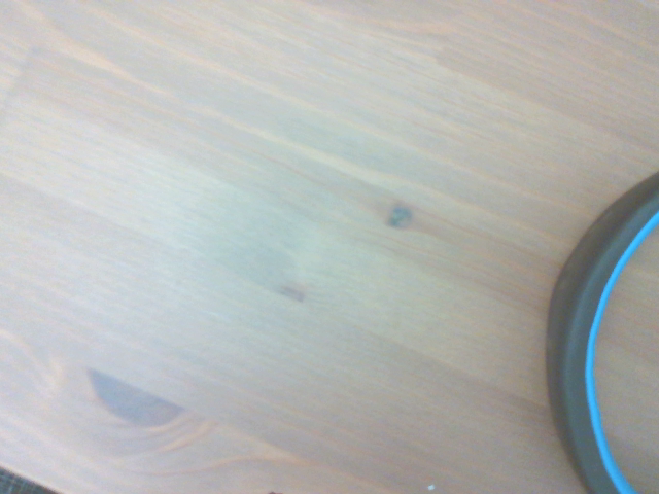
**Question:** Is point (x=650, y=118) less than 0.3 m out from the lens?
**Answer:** yes

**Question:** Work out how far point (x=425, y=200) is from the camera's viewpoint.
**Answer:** 0.208 m

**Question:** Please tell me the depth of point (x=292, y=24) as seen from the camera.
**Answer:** 0.210 m

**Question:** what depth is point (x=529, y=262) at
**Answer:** 0.207 m

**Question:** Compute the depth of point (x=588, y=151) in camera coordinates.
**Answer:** 0.209 m

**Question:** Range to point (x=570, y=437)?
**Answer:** 0.187 m

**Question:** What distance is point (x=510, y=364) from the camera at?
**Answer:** 0.205 m

